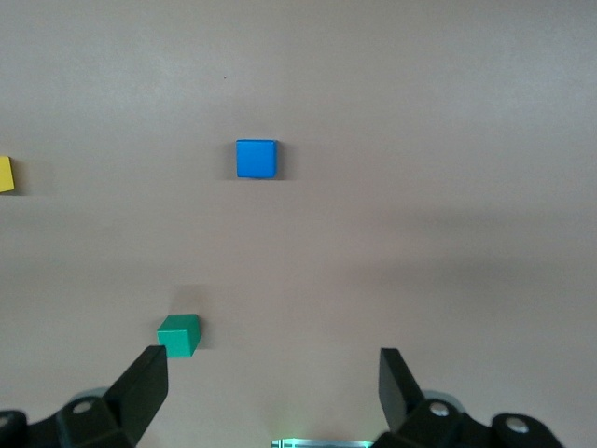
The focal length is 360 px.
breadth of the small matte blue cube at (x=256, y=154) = 0.052 m
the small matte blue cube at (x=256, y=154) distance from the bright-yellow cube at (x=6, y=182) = 0.382 m
